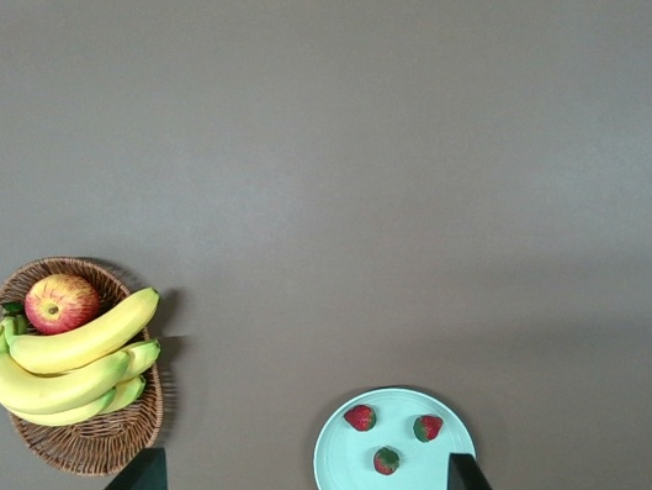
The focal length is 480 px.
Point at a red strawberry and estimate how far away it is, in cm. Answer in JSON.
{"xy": [360, 416], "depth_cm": 57.9}
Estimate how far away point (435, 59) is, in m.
0.541
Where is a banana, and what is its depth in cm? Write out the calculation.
Position in the image: (42, 354)
Edges: (15, 360), (153, 314)
Apparent span = √((153 - 15)² + (360 - 314)²) = 145 px
Real span ≈ 15.9 cm
Distance from the camera = focal length × real span / apparent span = 480 × 15.9 / 145 = 52.6 cm
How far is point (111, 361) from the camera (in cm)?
52.4
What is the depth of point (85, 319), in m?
0.548
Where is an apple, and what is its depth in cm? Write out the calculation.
Position in the image: (61, 303)
Edges: (48, 277), (73, 328)
Apparent span = √((73 - 48)² + (328 - 277)²) = 57 px
Real span ≈ 6.4 cm
Distance from the camera = focal length × real span / apparent span = 480 × 6.4 / 57 = 53.9 cm
